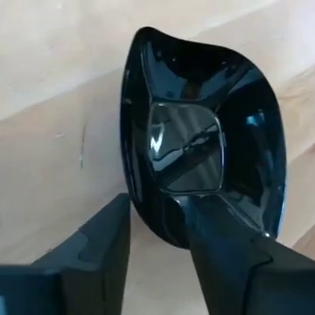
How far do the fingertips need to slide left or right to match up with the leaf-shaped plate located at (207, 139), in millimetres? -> right 16 millimetres
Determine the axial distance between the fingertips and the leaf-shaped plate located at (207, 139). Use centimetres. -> approximately 0.8 centimetres
